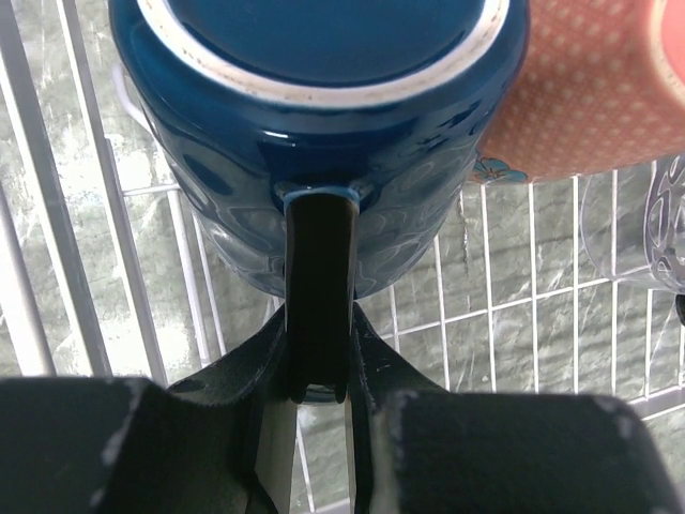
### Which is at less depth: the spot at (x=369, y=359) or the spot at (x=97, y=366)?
The spot at (x=369, y=359) sits closer.

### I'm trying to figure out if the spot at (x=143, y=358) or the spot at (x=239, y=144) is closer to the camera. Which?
The spot at (x=239, y=144) is closer.

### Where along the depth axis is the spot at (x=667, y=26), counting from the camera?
Close to 9.2 centimeters.

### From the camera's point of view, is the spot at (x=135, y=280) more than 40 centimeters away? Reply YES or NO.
NO

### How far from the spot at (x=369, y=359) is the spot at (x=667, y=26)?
Approximately 9.8 centimeters.

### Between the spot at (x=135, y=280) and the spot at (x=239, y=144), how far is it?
Roughly 17.0 centimeters in a straight line.

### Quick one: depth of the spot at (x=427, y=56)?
I'd say 6.7 centimeters.

